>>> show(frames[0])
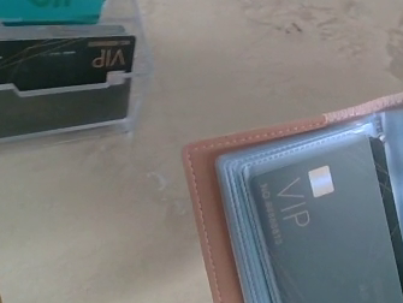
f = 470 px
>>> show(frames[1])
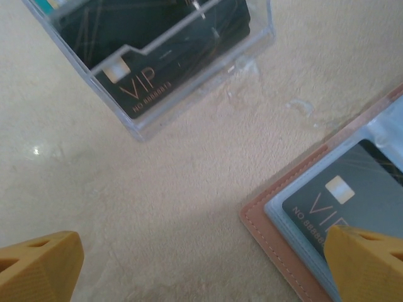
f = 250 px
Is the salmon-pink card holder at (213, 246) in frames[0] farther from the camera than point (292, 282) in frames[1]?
yes
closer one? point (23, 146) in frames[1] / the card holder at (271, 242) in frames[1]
card holder at (271, 242) in frames[1]
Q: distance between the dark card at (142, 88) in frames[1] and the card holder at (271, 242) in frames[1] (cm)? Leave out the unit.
10.2
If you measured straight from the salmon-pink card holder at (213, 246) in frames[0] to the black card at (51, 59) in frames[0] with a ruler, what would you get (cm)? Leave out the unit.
13.1
